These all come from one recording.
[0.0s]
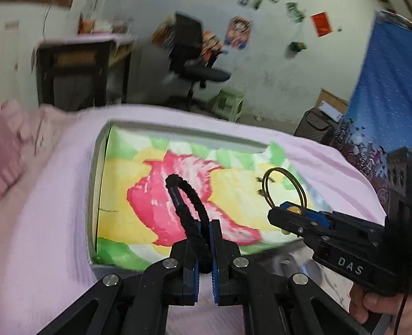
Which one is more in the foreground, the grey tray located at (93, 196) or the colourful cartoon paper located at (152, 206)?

The grey tray.

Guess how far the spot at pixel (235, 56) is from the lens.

185.4 centimeters.

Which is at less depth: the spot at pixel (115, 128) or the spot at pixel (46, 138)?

The spot at pixel (115, 128).

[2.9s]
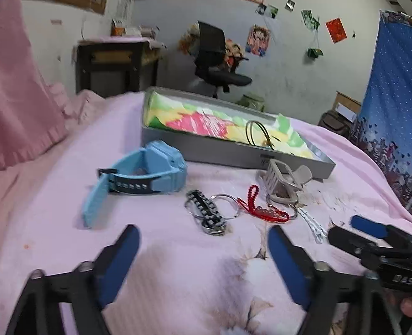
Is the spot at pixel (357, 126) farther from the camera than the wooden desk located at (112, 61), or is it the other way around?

The spot at pixel (357, 126).

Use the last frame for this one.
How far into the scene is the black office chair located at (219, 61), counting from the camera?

184.2 centimeters.

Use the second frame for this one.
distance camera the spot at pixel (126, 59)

82.4 centimeters.

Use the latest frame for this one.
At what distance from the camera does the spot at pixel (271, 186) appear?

22.7 centimeters.

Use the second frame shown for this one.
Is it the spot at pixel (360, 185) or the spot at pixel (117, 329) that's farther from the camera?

The spot at pixel (360, 185).

